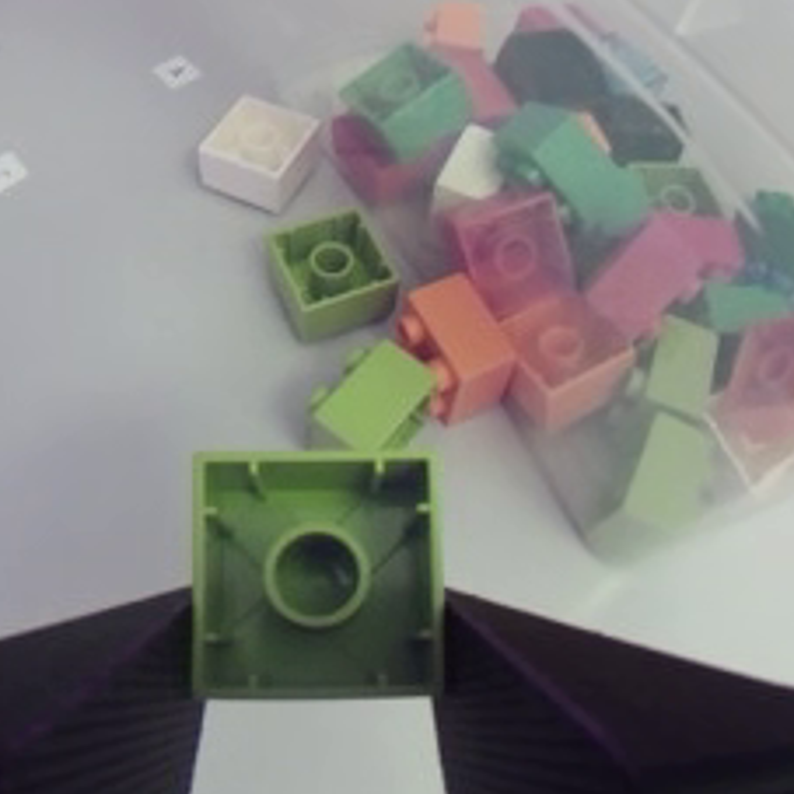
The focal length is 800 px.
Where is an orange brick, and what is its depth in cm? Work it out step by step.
Position in the image: (449, 334)
Edge pixels: (423, 363), (498, 325)
Span in pixels = sqrt((498 - 423)**2 + (363 - 325)**2) = 84 px
Physical span ~ 2.4 cm
Depth = focal length * physical span / span in pixels = 800 * 2.4 / 84 = 22.9 cm
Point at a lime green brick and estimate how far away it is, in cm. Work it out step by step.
Position in the image: (372, 407)
Edge pixels: (316, 397), (428, 397)
Span in pixels = 428 - 316 = 112 px
Physical span ~ 3.0 cm
Depth = focal length * physical span / span in pixels = 800 * 3.0 / 112 = 21.4 cm
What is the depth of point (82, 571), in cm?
21.6
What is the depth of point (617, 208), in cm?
17.0
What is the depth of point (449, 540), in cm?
22.4
